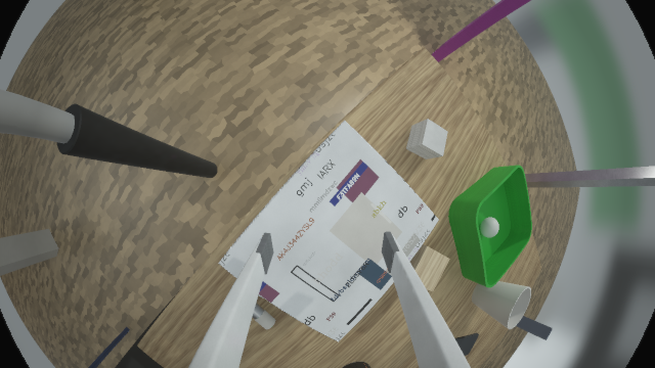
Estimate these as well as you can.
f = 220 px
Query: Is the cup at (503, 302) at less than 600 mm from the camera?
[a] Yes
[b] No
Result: [a]
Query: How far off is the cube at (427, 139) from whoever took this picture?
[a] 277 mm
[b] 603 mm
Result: [a]
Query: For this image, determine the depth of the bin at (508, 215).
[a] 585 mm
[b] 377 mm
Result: [b]
